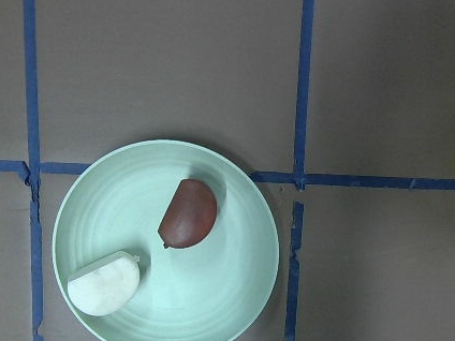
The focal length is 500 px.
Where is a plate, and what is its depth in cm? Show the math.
Pixel: (223, 300)
Edge pixels: (85, 170), (245, 330)
Apparent span = √((245 - 85)² + (330 - 170)²) = 226 px
Real span ≈ 20.2 cm
Depth = focal length · real span / apparent span = 500 · 20.2 / 226 = 44.7 cm
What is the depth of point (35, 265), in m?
0.468
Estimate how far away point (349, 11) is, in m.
0.438
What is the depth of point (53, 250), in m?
0.436
